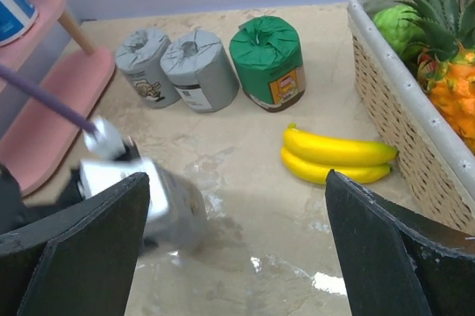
Which side edge, right or left, could the tan wicker basket located at (453, 189) reach with the shorter sideways trip?
Answer: right
Rotating the image by a half turn, which half holds the tan wicker basket located at (453, 189), left or right?
Answer: left
